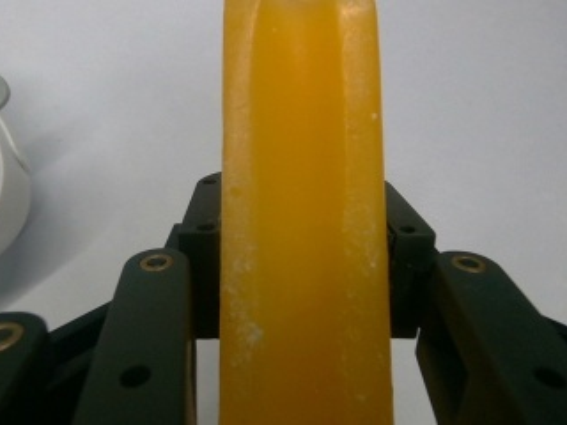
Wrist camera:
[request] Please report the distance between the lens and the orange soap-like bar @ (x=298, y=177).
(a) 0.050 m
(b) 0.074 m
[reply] b
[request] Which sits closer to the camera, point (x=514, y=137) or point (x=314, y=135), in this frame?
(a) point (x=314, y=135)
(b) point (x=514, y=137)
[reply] a
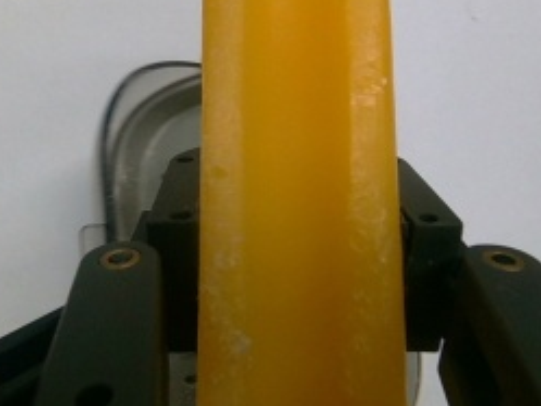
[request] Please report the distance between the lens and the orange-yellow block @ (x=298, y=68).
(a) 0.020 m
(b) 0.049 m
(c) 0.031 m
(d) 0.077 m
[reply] d
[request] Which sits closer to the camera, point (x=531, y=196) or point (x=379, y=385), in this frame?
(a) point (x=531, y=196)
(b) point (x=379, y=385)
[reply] b
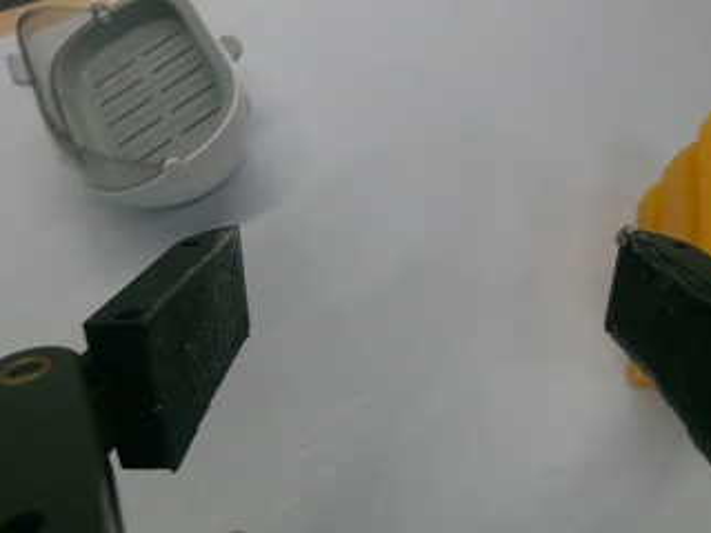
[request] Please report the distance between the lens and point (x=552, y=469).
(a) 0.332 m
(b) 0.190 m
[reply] b
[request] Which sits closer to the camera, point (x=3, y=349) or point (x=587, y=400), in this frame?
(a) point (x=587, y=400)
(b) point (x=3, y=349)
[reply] a
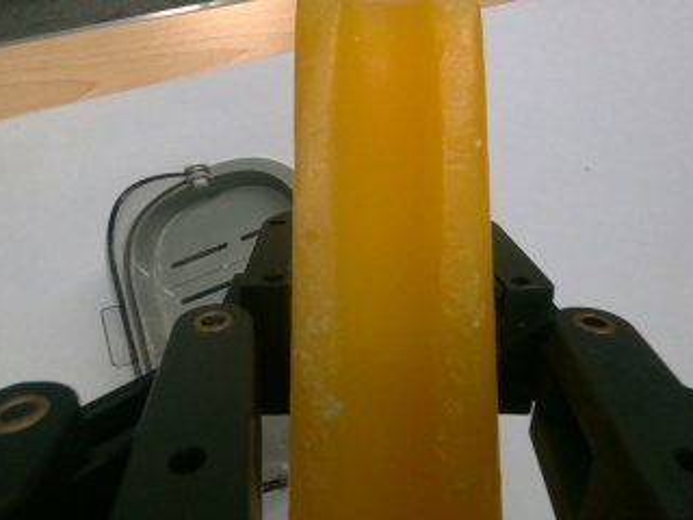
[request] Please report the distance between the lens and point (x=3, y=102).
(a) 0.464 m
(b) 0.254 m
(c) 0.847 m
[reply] b
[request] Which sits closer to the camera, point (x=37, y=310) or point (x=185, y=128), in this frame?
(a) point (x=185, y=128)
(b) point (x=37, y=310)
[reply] b
